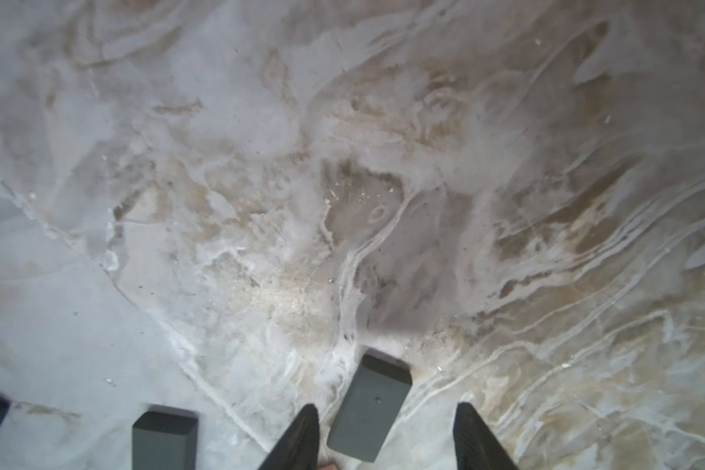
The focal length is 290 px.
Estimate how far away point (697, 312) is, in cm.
13.5
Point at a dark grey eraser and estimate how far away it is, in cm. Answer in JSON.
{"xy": [164, 434], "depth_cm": 13.0}
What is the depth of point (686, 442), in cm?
15.2
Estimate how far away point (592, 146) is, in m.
0.117
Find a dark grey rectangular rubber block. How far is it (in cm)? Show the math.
Pixel: (381, 382)
Opposite edges: (348, 455), (390, 363)
Size in pixels = √((390 − 348)² + (455 − 363)²) = 101 px
Physical size ≈ 4.6 cm
Distance from the camera = focal length × physical size / size in pixels = 290 × 4.6 / 101 = 13.2 cm
